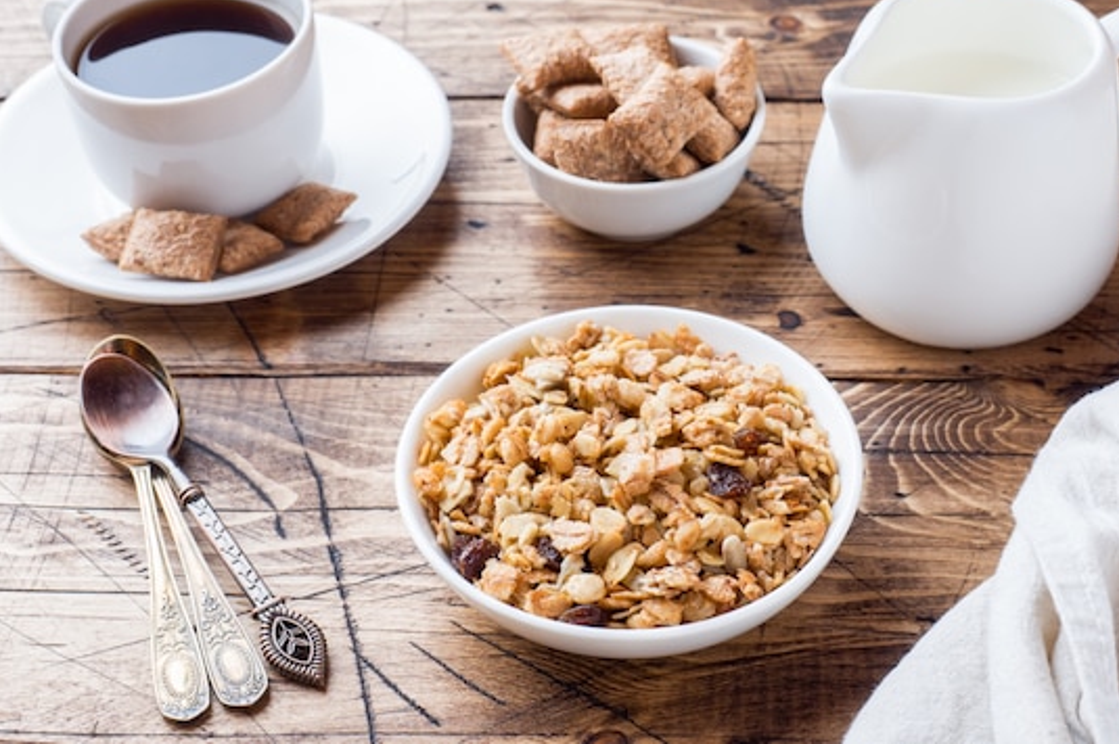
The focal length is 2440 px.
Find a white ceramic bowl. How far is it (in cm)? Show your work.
Pixel: (638, 322)
Opposite edges: (400, 502), (860, 460)
Size in the image = sqrt((860 - 400)^2 + (502 - 460)^2) = 462 px
Actual size ≈ 12.7 cm
Distance from the camera = focal length * actual size / size in the image = 2440 * 12.7 / 462 = 67.1 cm
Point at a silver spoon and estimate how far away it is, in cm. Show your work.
Pixel: (203, 588)
Opposite edges: (86, 366), (249, 701)
Size in the image = sqrt((249 - 86)^2 + (701 - 366)^2) = 373 px
Actual size ≈ 10.2 cm
Distance from the camera = focal length * actual size / size in the image = 2440 * 10.2 / 373 = 66.7 cm
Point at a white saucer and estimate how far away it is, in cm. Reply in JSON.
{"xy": [356, 141], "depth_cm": 81.4}
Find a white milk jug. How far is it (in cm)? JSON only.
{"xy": [982, 157], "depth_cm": 68.7}
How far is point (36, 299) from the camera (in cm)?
77.0
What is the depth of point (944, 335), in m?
0.730
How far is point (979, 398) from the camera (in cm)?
72.5
